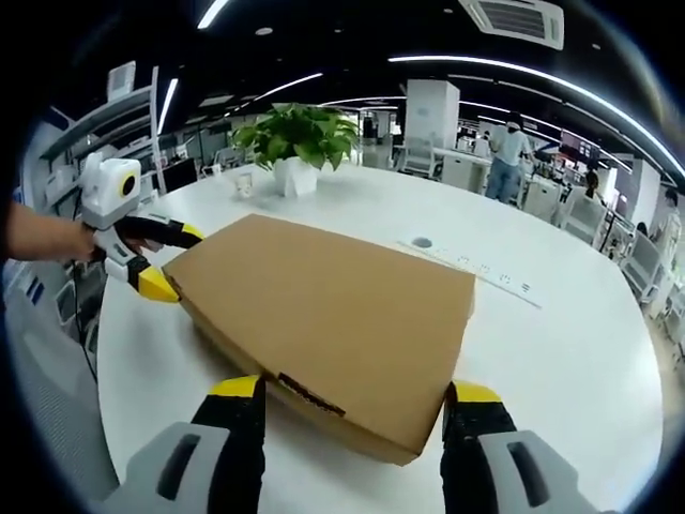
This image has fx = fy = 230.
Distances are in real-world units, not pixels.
The vector from pixel (x=181, y=139) to pixel (x=274, y=397) has a length of 716.9 centimetres.
The camera is separated from pixel (x=369, y=183) by 78.4 centimetres.
The z-distance from the camera to pixel (x=246, y=109) is 467.4 centimetres.
From the viewpoint of this photo, pixel (x=225, y=201) is 67.8 centimetres away.
The straight-line distance between pixel (x=246, y=109) and pixel (x=369, y=183) is 671.3 centimetres.
The vector from pixel (x=282, y=118) to pixel (x=225, y=201) has a length of 36.7 centimetres.
In this image, the depth of pixel (x=181, y=139) is roughly 400.0 centimetres.
